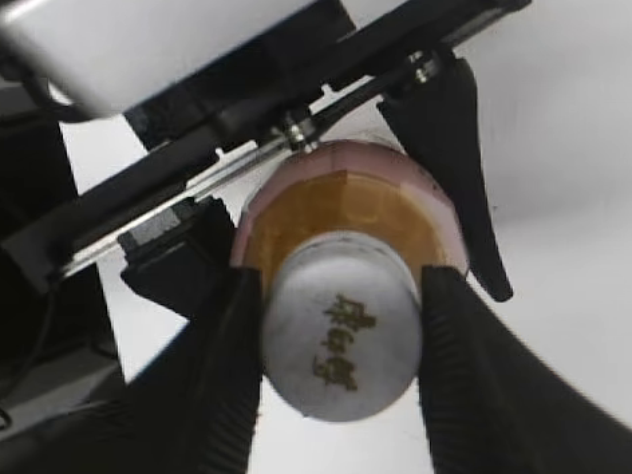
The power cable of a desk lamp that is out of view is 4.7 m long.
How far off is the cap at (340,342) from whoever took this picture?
Roughly 11.7 cm.
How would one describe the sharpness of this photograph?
Somewhat soft and blurry
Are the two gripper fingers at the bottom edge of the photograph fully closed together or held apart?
The two fingers are held apart rather than fully closed together.
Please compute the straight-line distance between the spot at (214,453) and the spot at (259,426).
Roughly 28.2 cm.
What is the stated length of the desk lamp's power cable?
The desk lamp's power cable is stated to be 4.7 m long.
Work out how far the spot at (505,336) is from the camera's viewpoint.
Roughly 9.3 cm.
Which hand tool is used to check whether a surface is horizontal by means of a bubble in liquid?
A spirit level
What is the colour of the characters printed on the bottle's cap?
Brownish gold
